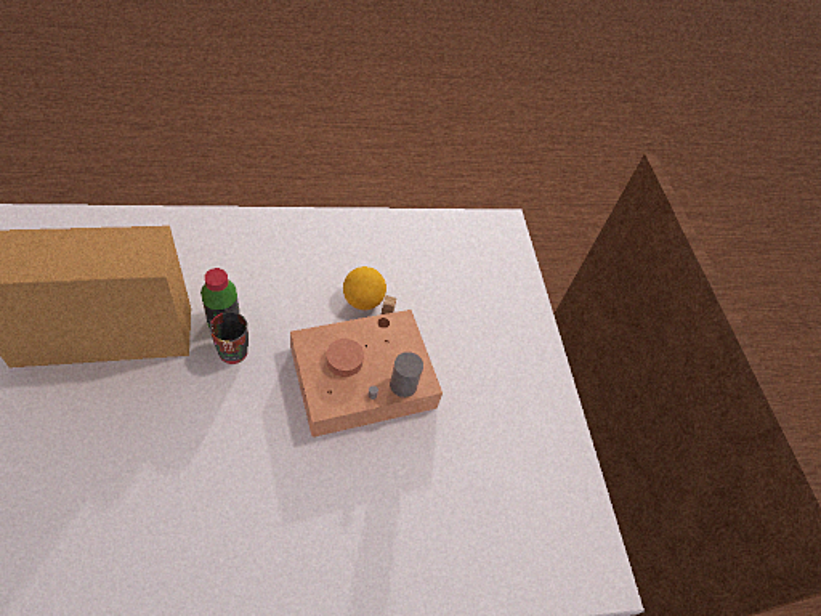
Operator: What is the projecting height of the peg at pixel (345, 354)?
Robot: around 1.7 cm
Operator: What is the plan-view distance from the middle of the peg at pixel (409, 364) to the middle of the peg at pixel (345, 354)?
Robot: around 8.8 cm
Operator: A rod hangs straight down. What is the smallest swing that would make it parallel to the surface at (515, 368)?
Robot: around 90°
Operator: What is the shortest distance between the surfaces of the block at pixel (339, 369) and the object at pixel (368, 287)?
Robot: around 2.8 cm
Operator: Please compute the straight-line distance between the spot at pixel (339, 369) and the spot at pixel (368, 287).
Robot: around 14.7 cm
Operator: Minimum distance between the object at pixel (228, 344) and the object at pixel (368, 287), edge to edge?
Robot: around 15.4 cm
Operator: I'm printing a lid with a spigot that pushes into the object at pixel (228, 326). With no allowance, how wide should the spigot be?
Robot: around 4.6 cm
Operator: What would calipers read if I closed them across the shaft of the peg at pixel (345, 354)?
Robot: around 5.1 cm
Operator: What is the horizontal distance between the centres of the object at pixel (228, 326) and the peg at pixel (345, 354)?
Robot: around 16.1 cm
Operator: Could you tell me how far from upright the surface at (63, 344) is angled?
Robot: around 0°
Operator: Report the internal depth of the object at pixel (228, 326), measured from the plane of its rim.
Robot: around 6.1 cm
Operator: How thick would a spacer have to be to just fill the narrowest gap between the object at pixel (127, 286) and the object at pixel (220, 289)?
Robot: around 2.4 cm
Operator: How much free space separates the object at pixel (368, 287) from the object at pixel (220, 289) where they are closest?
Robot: around 15.4 cm
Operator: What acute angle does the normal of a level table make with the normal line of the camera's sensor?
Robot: around 36°
